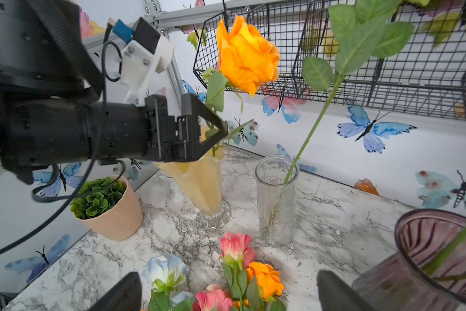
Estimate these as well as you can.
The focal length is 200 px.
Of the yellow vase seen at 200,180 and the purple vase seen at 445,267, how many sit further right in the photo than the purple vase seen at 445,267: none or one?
None
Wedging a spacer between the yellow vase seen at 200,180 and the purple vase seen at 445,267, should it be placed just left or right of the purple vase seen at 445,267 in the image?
Left
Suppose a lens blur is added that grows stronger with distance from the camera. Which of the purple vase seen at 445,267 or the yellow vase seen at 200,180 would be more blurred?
The yellow vase
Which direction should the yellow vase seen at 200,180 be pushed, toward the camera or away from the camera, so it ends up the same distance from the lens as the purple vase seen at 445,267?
Toward the camera
